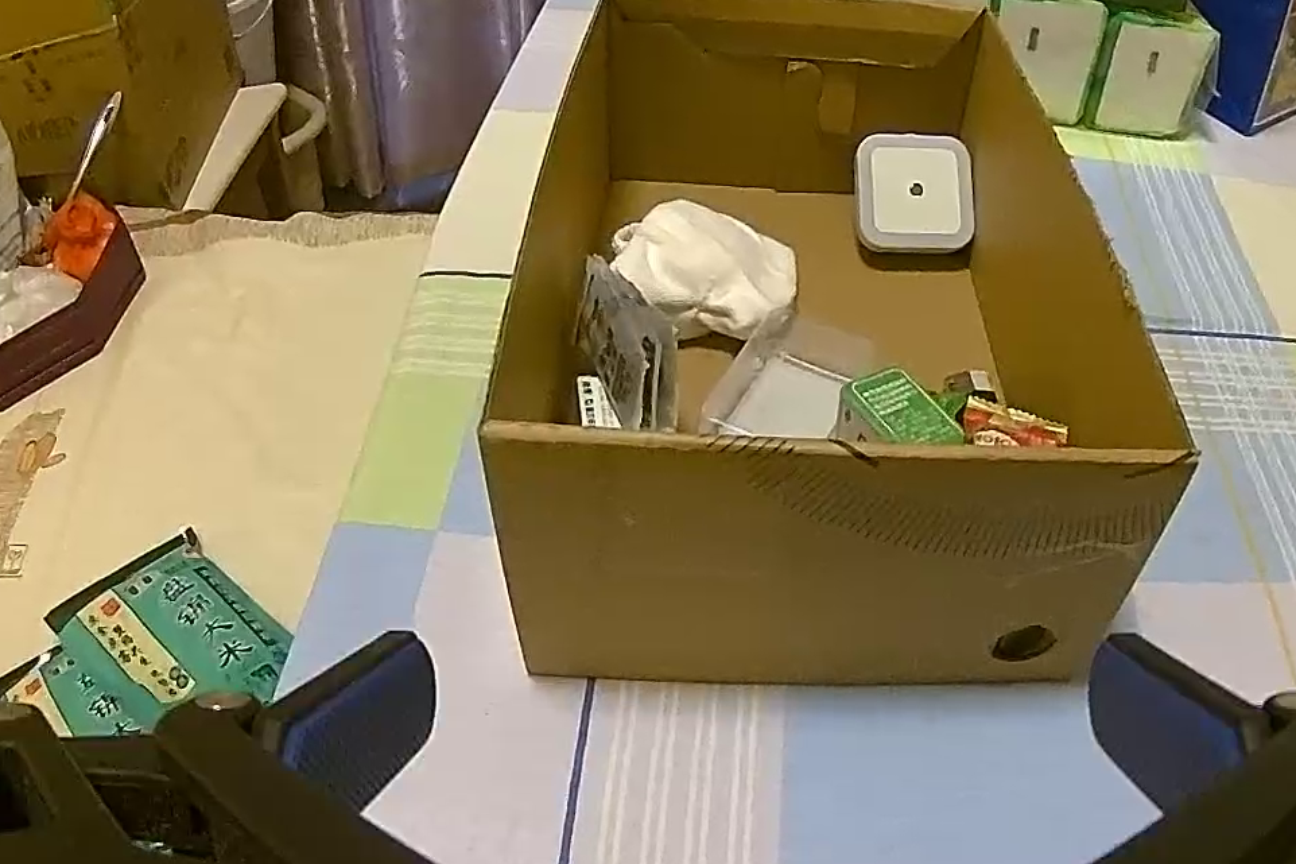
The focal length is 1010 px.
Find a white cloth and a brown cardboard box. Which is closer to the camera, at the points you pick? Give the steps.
White cloth: pixel (697, 262), depth ≈ 47.7 cm
Brown cardboard box: pixel (659, 554), depth ≈ 30.6 cm
Depths: 30.6 < 47.7
Closer: brown cardboard box
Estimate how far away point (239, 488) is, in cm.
74.4
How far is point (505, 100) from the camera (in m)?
0.659
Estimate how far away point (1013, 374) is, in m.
0.467
